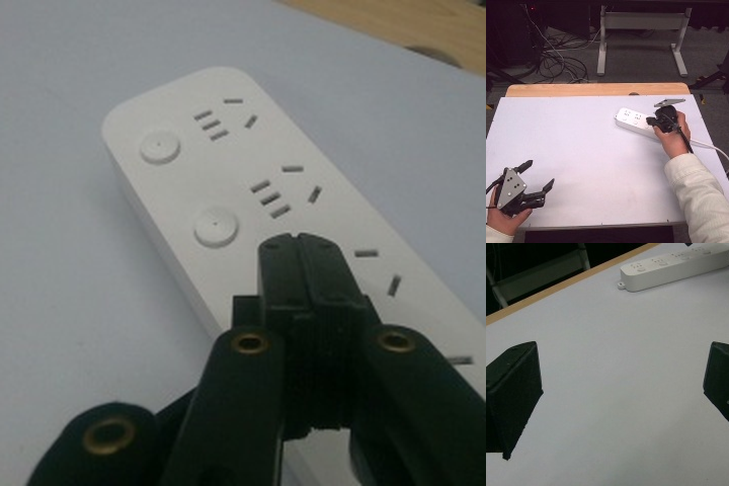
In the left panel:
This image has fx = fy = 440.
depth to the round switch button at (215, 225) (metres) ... 0.147
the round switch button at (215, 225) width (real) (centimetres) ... 1.4
